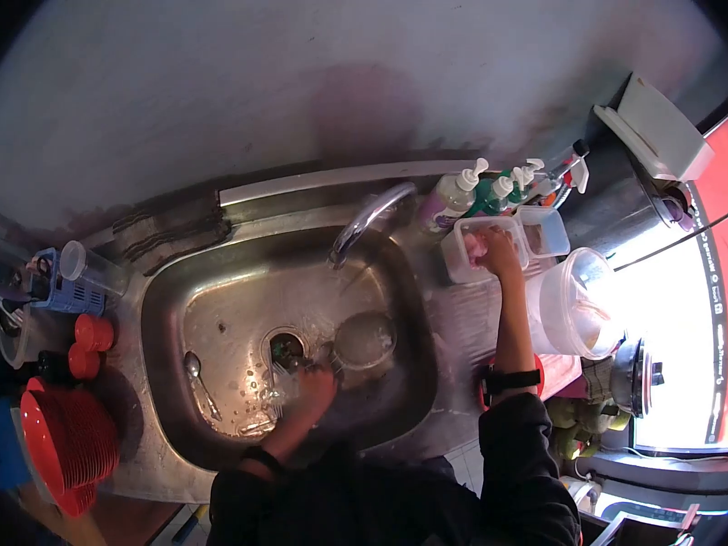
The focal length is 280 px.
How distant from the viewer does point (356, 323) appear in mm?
606

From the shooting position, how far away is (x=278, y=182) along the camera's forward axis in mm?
425

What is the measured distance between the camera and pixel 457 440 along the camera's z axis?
0.447 metres

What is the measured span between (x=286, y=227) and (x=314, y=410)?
33.5 cm

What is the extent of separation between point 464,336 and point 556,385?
1.001ft

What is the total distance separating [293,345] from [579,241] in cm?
89.5

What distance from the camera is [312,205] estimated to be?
0.523 metres

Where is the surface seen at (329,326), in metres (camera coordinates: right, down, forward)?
(-0.077, 0.120, 0.620)

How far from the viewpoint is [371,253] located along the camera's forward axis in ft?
2.180

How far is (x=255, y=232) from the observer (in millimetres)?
495

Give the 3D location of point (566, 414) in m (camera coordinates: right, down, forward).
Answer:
(1.046, 0.723, 1.023)

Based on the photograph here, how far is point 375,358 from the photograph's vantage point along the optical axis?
1.772 ft

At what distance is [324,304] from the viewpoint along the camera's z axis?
0.630 meters

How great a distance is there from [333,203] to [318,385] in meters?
0.351

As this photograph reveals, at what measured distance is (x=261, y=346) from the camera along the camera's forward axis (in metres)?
0.583

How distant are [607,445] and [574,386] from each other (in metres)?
0.578

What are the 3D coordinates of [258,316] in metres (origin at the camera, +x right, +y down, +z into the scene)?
(-0.242, 0.099, 0.603)
